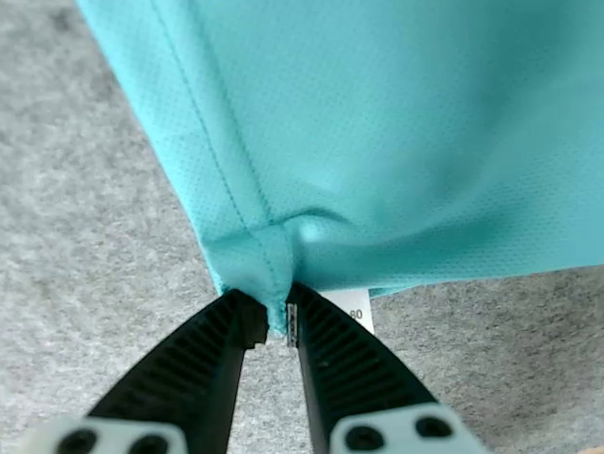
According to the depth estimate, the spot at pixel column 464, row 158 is 4.4 in from the camera.
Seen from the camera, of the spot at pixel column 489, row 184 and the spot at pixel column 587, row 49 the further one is the spot at pixel column 489, row 184.
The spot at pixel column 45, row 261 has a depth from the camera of 5.0 in.
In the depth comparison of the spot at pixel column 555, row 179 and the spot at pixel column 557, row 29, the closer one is the spot at pixel column 557, row 29.
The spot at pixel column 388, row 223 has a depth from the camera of 4.9 in.
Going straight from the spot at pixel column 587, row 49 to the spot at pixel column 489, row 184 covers 1.5 in.
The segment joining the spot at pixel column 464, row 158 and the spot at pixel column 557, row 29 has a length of 1.3 in.
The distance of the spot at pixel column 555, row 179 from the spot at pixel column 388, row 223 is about 1.8 in.
